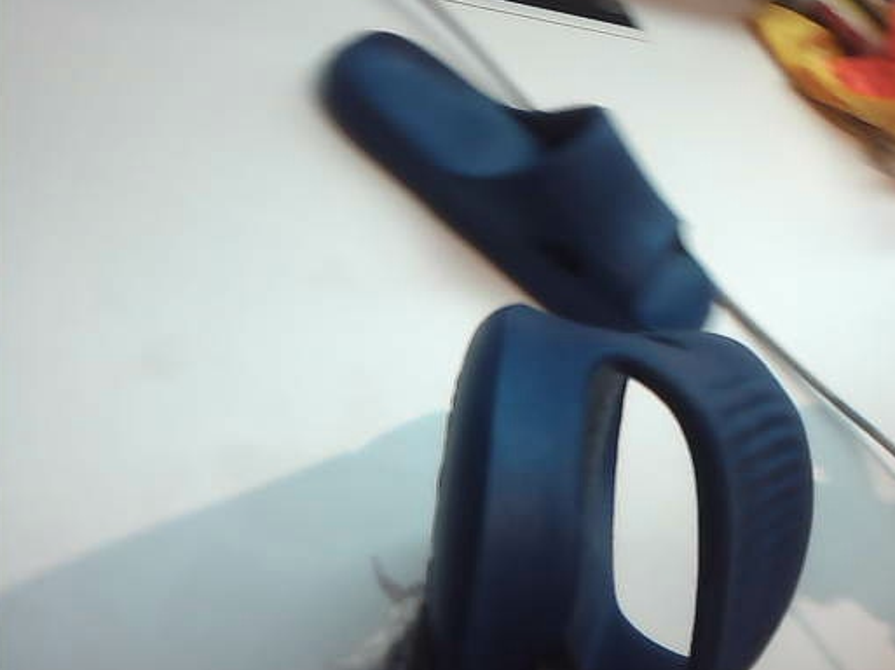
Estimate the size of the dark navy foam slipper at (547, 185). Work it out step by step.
Actual size ≈ 27.6 cm
Edge pixels: (370, 34), (703, 318)
Size in pixels = sqrt((703 - 370)^2 + (318 - 34)^2) = 438 px
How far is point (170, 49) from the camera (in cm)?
45.6
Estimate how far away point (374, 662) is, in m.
0.322
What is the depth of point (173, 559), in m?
0.307
